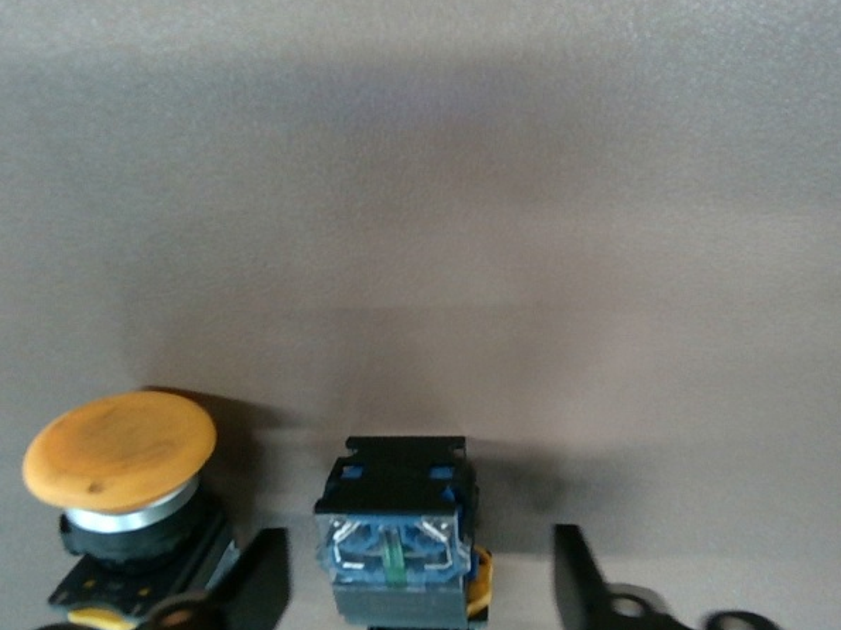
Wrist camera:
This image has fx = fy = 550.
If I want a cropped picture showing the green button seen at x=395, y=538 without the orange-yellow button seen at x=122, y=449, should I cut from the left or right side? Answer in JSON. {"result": "left"}
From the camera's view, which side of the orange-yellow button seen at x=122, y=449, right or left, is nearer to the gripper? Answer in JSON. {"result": "right"}
